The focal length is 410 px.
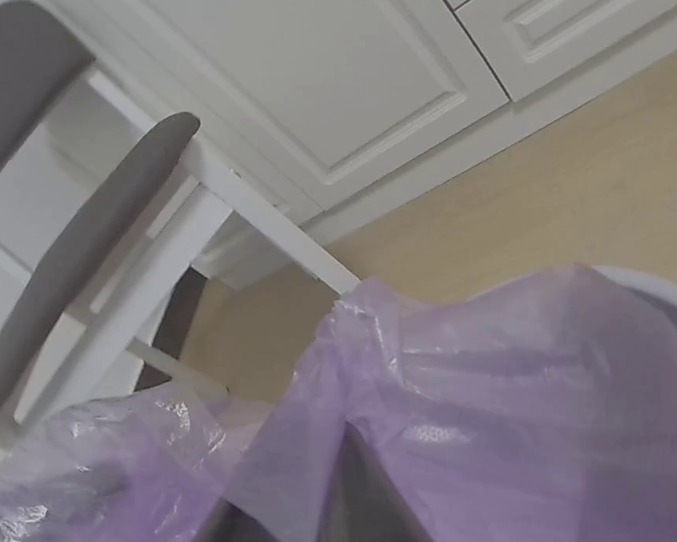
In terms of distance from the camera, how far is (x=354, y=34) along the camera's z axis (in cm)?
52.5

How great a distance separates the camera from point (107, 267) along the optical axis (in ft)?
1.05

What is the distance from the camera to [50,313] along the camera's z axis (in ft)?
0.92

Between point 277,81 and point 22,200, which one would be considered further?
point 22,200

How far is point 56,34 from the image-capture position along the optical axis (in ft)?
1.55

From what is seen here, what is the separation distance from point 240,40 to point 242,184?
0.34 m

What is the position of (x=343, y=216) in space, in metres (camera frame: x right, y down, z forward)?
(0.012, -0.109, 0.823)

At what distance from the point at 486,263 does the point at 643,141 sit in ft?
0.93

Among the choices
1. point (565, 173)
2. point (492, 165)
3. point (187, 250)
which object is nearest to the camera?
point (187, 250)

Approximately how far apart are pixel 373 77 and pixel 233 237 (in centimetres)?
47.4

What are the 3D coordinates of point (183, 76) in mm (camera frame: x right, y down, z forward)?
(-252, -315, 587)

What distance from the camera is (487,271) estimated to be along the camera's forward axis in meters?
0.57

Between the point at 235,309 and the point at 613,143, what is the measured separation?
2.903 feet

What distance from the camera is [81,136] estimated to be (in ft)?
2.25

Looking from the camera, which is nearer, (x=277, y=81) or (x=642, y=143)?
(x=642, y=143)

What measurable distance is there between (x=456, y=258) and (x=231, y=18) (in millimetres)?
498

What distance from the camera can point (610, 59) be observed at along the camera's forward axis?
1.704 ft

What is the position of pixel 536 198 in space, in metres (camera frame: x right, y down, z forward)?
(0.298, -0.102, 0.574)

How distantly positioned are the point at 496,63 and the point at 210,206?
47.5 cm

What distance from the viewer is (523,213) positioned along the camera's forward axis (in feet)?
1.89

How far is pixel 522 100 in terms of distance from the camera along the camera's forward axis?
1.950 feet

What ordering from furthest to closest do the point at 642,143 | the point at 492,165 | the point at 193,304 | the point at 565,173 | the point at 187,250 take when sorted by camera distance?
the point at 193,304, the point at 492,165, the point at 565,173, the point at 642,143, the point at 187,250

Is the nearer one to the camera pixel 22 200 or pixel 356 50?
pixel 356 50
